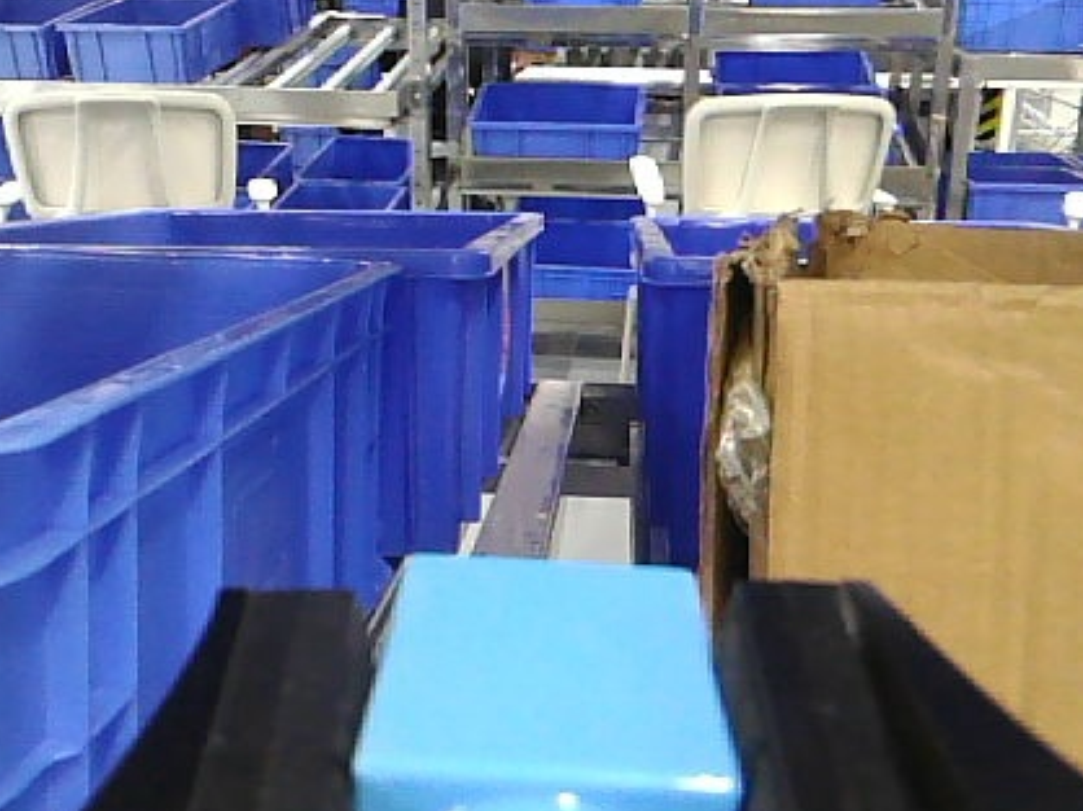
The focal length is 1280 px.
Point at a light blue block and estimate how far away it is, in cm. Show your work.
Location: (547, 773)
Edges: (356, 776), (739, 776)
Size in the image = 739 - 356 = 383 px
Actual size ≈ 2.7 cm
Depth = focal length × actual size / size in the image = 1280 × 2.7 / 383 = 9.0 cm
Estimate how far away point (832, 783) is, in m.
0.087
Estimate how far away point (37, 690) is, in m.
0.277
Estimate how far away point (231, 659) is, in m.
0.097
